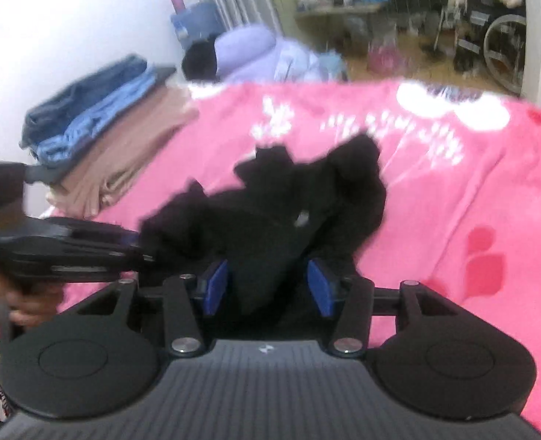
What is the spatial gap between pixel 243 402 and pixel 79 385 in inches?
1.35

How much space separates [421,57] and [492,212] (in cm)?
197.1

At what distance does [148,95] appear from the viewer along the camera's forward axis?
39.3 centimetres

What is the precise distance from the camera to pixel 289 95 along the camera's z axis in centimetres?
47.2

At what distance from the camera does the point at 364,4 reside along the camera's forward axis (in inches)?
52.65

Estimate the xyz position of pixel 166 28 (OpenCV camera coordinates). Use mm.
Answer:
(-567, -1030, 1151)

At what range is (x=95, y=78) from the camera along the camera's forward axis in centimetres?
32.5

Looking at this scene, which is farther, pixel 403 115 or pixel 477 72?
pixel 477 72

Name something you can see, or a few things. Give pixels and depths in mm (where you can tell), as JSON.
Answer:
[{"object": "lilac quilt", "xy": [255, 52], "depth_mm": 759}, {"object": "small pale tag", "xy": [301, 219]}]

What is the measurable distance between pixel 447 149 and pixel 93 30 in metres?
1.446

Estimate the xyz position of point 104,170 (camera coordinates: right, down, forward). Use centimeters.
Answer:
(-27.1, -7.8, 38.4)

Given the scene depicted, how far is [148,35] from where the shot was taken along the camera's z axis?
1.093 m

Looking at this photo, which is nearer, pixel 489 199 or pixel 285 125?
pixel 489 199

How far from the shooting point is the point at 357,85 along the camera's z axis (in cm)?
42.9

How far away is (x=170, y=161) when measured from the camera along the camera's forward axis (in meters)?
0.448

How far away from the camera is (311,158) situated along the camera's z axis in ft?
1.119

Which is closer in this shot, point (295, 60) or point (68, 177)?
point (68, 177)

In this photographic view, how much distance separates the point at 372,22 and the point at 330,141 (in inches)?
74.97
